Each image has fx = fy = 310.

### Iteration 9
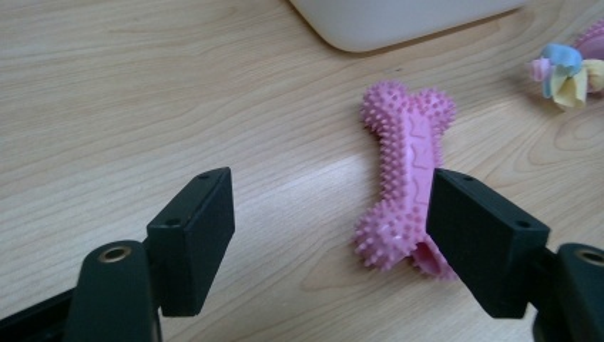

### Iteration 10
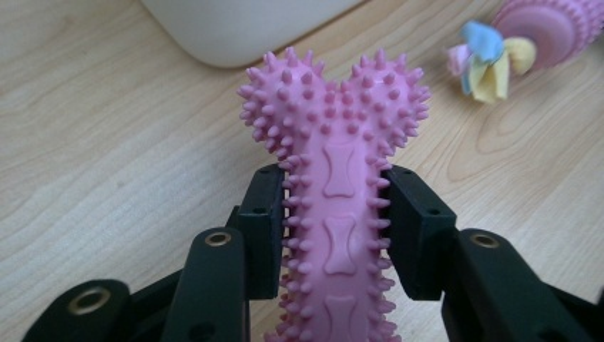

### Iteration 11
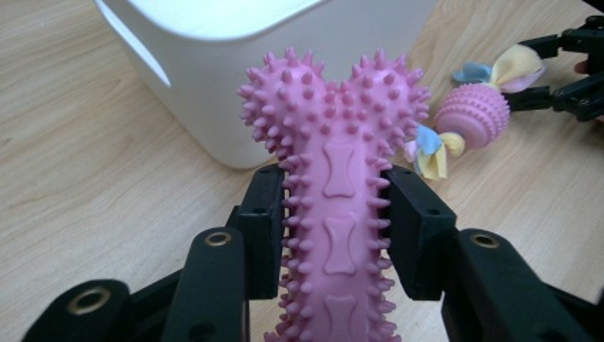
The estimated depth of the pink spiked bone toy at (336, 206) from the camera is 0.074 m.
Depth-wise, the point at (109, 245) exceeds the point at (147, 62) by 0.034 m.
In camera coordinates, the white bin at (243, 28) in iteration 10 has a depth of 0.158 m.
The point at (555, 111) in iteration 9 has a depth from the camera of 0.234 m.
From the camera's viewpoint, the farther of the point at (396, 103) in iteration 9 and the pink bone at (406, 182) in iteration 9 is the point at (396, 103) in iteration 9.
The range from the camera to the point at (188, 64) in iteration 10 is 0.189 m.
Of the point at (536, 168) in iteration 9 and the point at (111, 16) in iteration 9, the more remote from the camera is the point at (111, 16) in iteration 9.
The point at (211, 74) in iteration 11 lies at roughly 0.145 m from the camera.
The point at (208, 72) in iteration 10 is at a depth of 0.189 m.
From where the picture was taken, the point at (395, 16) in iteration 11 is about 0.220 m away.
